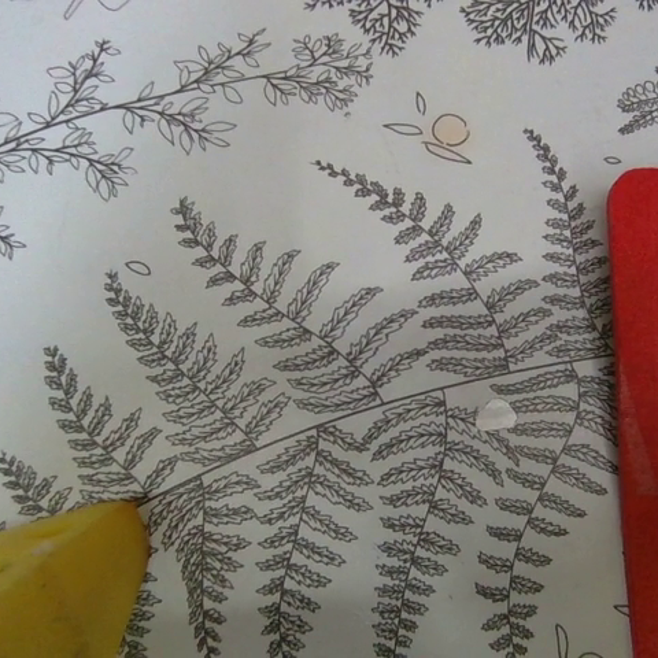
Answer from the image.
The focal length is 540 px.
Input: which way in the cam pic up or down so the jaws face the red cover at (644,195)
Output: up
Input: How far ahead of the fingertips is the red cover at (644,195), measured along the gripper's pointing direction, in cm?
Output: 3.1
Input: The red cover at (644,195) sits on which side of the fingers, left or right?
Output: right
